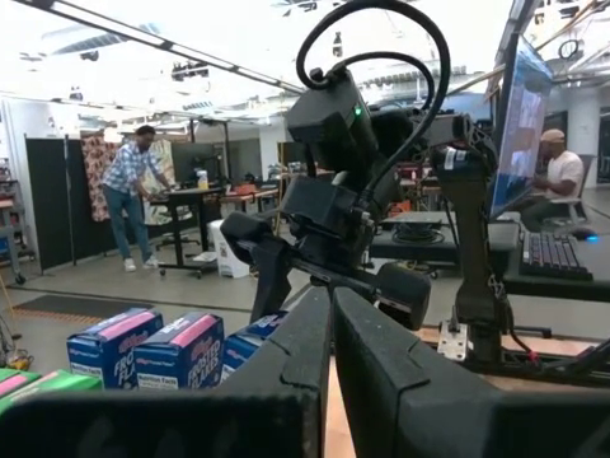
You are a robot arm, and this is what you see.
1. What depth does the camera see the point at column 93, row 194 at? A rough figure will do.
18 ft
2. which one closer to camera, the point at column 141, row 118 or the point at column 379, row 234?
the point at column 379, row 234
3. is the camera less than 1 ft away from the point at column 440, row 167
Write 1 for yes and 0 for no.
0
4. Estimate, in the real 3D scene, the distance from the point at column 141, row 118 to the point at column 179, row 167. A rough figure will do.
5 ft
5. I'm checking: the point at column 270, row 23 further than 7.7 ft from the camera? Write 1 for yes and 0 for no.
1
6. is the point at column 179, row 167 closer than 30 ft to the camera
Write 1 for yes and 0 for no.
1
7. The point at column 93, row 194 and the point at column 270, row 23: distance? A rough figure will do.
10 ft
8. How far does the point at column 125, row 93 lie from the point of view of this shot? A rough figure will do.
18 ft
